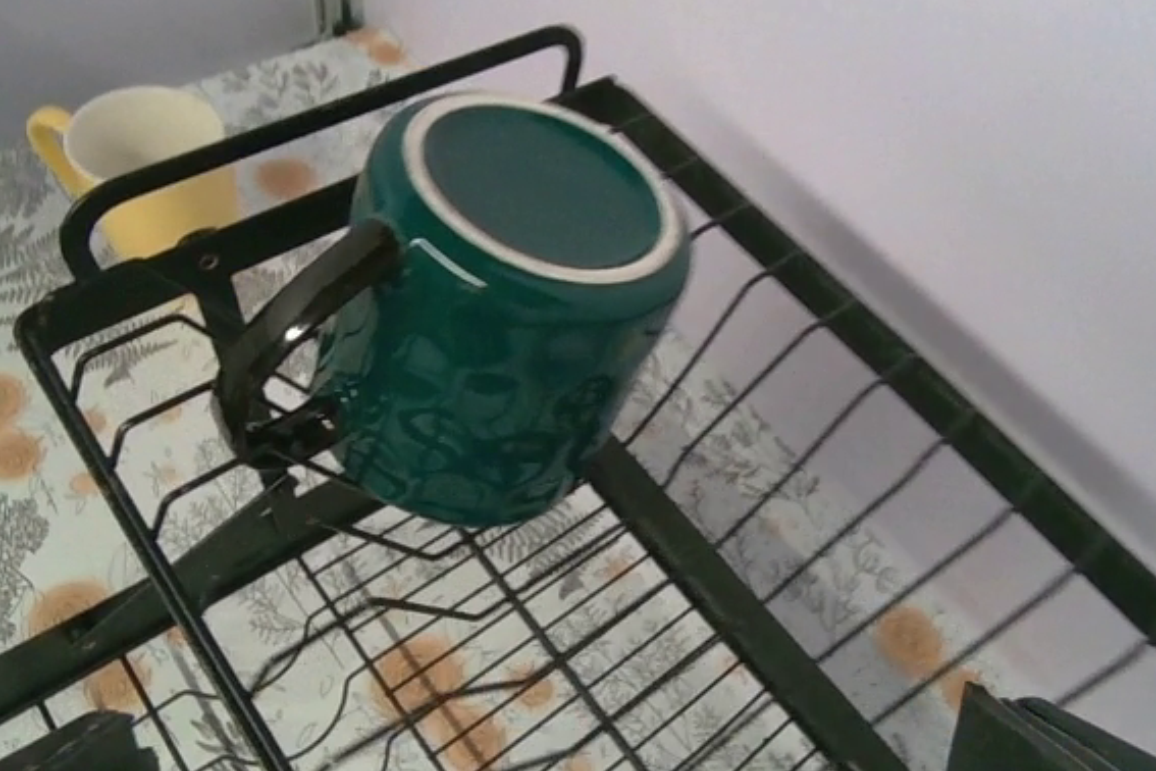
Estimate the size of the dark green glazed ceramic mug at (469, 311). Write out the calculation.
True span ≈ 11.3 cm
Opposite edges: (357, 481), (594, 125)
Span in pixels = √((594 - 357)² + (481 - 125)²) = 428 px
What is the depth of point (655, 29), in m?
0.464
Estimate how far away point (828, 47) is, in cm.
38.3
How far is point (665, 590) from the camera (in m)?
0.474
